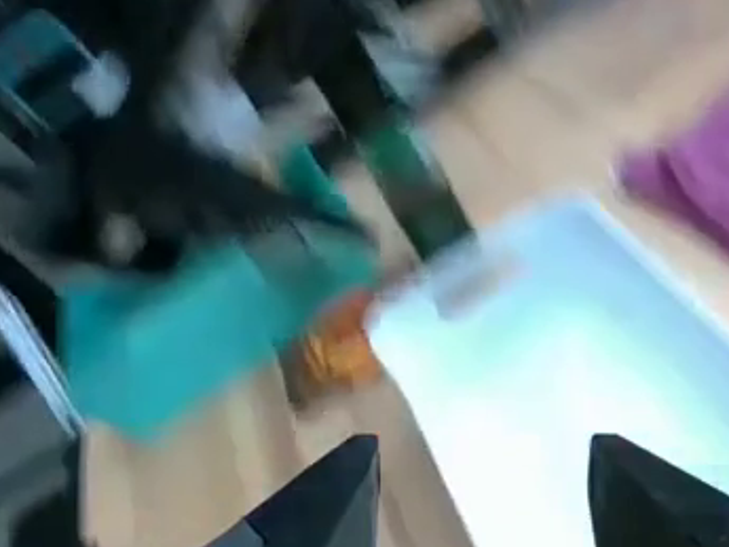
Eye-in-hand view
**The white plastic bin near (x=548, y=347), left of the hand or right of it?**
right

**How much more must the gripper move forward for its fingers to be level with the white plastic bin?**
290 mm

